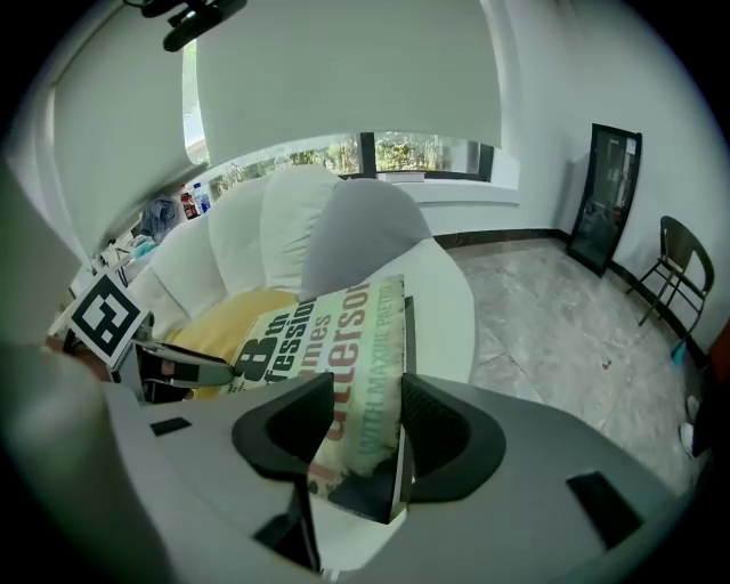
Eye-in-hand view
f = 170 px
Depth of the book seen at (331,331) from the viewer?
13.5 cm
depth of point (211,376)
14.0 cm
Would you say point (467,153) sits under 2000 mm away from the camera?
yep
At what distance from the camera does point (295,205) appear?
38.1 cm
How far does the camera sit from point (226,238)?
41.3 cm
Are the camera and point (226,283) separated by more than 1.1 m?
nope
